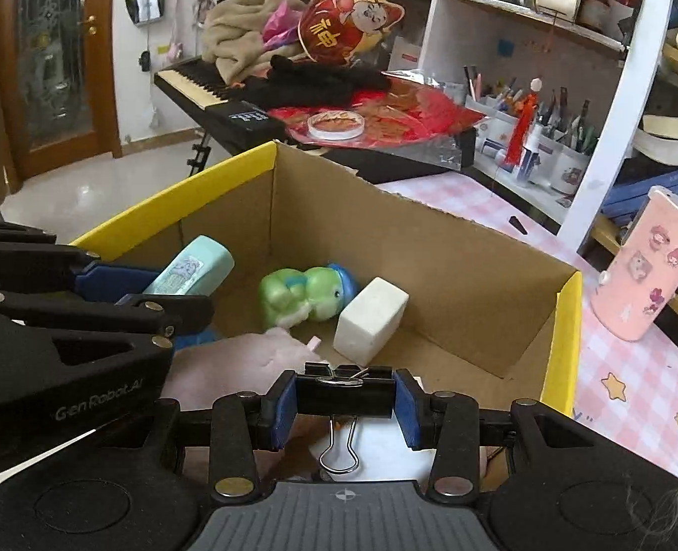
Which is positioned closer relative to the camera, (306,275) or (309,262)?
(306,275)

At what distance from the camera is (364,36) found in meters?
0.637

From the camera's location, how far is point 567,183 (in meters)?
0.571

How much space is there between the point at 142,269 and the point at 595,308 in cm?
42.8

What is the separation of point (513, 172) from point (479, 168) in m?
0.061

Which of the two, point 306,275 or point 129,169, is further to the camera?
point 129,169

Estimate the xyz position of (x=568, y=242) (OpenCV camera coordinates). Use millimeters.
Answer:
(320, -49, 449)

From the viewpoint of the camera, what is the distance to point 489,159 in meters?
0.614

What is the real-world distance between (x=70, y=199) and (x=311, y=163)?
2.072 metres

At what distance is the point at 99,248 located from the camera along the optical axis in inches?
6.52

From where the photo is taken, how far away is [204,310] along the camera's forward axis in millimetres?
158

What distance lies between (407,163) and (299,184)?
282 mm

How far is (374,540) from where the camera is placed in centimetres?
4.4

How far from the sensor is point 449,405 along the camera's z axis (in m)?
0.090

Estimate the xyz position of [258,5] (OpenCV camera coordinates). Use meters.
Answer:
(-0.233, -0.782, 0.851)

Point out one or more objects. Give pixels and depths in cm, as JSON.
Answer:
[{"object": "cardboard box", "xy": [564, 317], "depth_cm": 17.6}, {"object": "black binder clip", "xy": [343, 398], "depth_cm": 12.3}, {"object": "green frog toy", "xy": [307, 294], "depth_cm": 26.0}]

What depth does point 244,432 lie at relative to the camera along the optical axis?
0.075 metres

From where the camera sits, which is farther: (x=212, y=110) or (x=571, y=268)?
(x=212, y=110)
